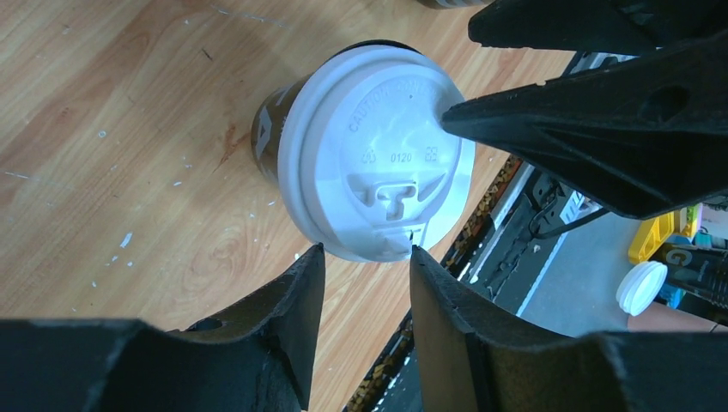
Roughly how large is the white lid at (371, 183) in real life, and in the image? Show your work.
Actual size ≈ 8.3 cm
Edges: (358, 261), (394, 47)
Size in the image = √((394 - 358)² + (261 - 47)²) = 217 px
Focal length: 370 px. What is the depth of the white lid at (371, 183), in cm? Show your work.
Depth = focal length · actual size / size in the image = 370 · 8.3 / 217 = 14.2 cm
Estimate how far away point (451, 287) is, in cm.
10.0
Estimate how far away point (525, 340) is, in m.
0.064
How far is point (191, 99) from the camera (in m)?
0.195
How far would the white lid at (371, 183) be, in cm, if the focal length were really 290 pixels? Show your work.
Depth = focal length · actual size / size in the image = 290 · 8.3 / 217 = 11.1 cm
